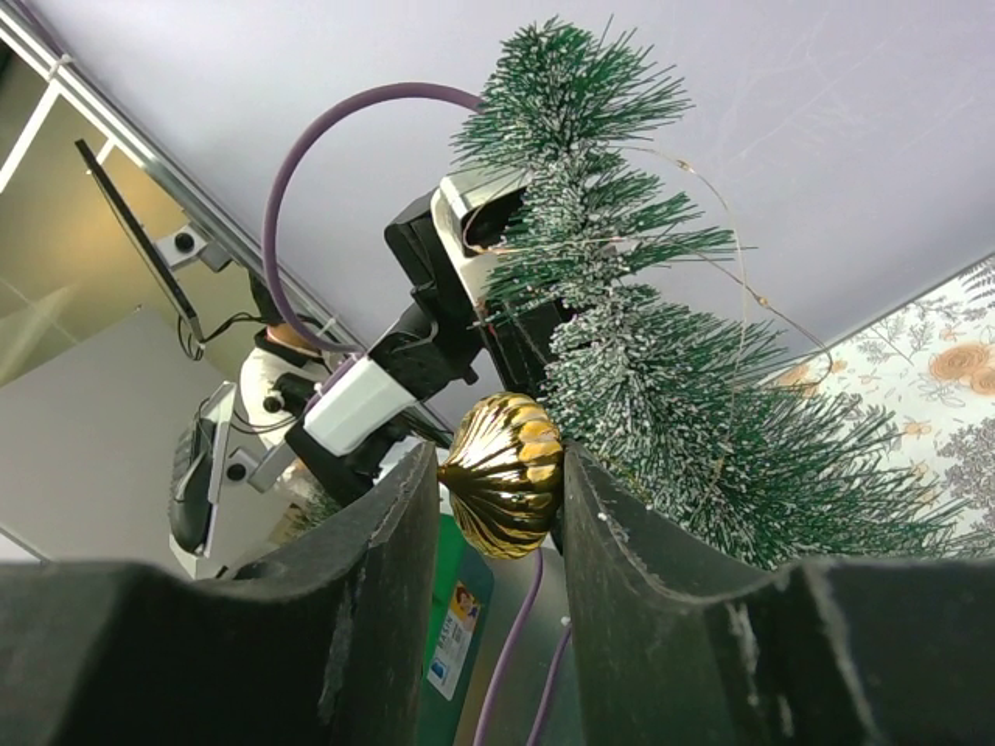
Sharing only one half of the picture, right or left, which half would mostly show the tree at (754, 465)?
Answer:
right
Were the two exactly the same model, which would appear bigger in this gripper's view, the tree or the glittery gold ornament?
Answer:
the glittery gold ornament
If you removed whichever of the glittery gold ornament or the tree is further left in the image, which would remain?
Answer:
the tree
